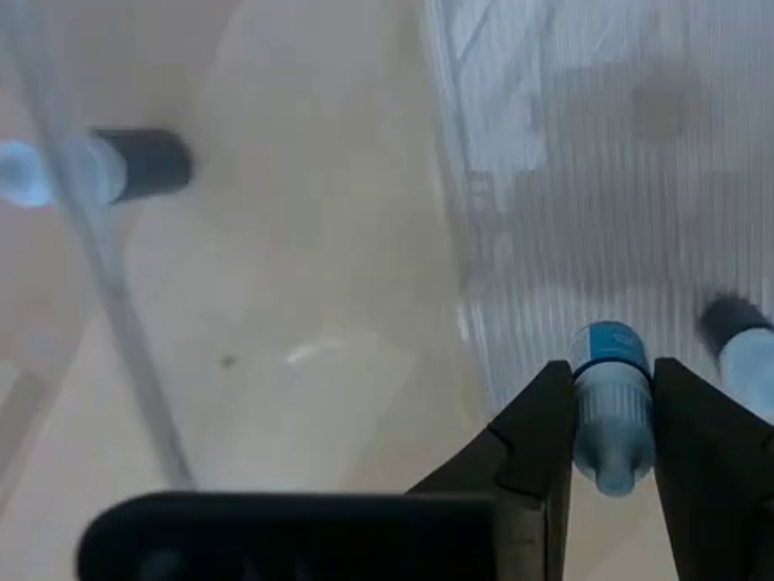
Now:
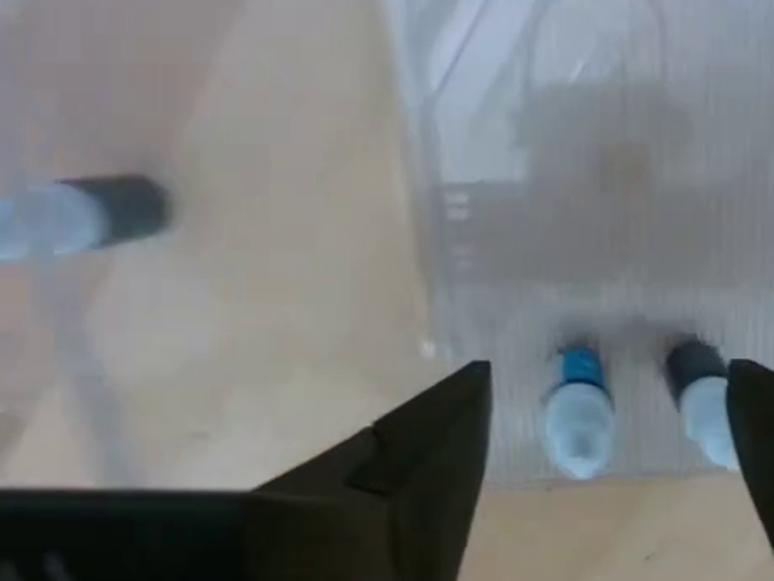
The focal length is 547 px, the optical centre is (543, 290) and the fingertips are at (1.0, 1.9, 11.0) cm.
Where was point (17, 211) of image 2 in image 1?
[49, 159]
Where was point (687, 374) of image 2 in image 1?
[726, 329]
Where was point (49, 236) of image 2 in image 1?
[79, 186]
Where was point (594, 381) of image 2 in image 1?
[627, 359]
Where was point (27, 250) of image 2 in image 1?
[56, 197]
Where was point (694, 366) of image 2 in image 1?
[733, 320]
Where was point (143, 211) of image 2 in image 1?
[167, 165]
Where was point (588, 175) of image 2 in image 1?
[614, 151]
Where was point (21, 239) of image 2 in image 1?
[50, 187]
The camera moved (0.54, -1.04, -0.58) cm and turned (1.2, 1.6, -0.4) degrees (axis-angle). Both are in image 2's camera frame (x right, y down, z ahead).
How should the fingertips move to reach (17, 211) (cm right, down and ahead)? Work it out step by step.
Same point in image 1: (49, 159)
Lens distortion: small
With the camera's turn undone = (49, 159) rotated by (-1.2, -1.6, 0.4) degrees = (24, 164)
Disparity in y = 164 - 211 = -47 px
Pixels from centre = 164 - 290 = -126 px
Depth = (focal length × move down - pixels from centre × move ahead) / disparity = (547 × (-1.04) - (-126) × (-0.58)) / (-47) = (-568.88 - 73.08) / (-47) = -641.96 / (-47) = 13.7 cm
Right of the camera = (x - centre x) × depth / focal length = (17 - 543) × 13.7 / 547 = -13.2 cm
Down from the camera = (y - centre y) × depth / focal length = (211 - 290) × 13.7 / 547 = -2.0 cm
From the fingertips = (right, down, depth) - fingertips = (-13.2, -2.0, 13.7) - (1.0, 1.9, 11.0) = (-14.2, -3.9, 2.7) cm
Between the fingers? no
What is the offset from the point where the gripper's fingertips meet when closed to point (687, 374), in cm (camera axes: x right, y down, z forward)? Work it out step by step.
Same point in image 1: (726, 329)
Lens distortion: small
With the camera's turn undone = (726, 329) rotated by (-1.2, -1.6, 0.4) degrees = (709, 341)
Disparity in y = 341 - 374 = -33 px
Pixels from centre = 341 - 290 = 51 px
Depth = (focal length × move down - pixels from centre × move ahead) / disparity = (547 × (-1.04) - 51 × (-0.58)) / (-33) = (-568.88 - (-29.58)) / (-33) = -539.3 / (-33) = 16.3 cm
Right of the camera = (x - centre x) × depth / focal length = (687 - 543) × 16.3 / 547 = 4.3 cm
Down from the camera = (y - centre y) × depth / focal length = (374 - 290) × 16.3 / 547 = 2.5 cm
From the fingertips = (right, down, depth) - fingertips = (4.3, 2.5, 16.3) - (1.0, 1.9, 11.0) = (3.3, 0.6, 5.3) cm
Between the fingers? no
